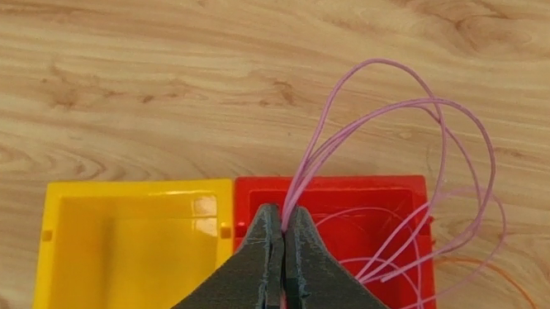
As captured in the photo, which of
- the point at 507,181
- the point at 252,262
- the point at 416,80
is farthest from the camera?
the point at 416,80

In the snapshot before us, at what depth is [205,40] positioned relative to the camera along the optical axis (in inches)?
18.14

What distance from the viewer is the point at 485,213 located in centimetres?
40.3

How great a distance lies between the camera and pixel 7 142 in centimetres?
44.1

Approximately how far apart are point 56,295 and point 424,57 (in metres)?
0.329

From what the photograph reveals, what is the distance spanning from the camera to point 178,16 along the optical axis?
47.0 centimetres

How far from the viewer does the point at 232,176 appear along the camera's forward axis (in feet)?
1.386

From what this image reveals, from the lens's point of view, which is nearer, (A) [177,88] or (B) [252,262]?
(B) [252,262]

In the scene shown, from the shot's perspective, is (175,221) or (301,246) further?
(175,221)

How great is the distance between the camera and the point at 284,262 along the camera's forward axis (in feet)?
0.343

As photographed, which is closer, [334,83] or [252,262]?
[252,262]

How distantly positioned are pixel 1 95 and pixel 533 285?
0.449 metres

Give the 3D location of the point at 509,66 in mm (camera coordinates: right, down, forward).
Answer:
(194, -73, 439)

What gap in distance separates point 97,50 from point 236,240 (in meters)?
0.235

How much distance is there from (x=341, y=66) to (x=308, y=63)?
0.028 m

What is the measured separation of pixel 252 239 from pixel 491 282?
1.065 feet

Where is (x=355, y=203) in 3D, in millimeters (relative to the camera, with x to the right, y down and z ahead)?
(54, 33, 357)

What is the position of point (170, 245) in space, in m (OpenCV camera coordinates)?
(-0.079, 0.069, 0.407)

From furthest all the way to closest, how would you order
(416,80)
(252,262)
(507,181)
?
(416,80) > (507,181) > (252,262)

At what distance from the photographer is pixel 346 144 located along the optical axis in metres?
0.426

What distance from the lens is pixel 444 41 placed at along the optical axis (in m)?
0.448

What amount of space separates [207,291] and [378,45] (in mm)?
392

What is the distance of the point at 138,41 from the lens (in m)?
0.463
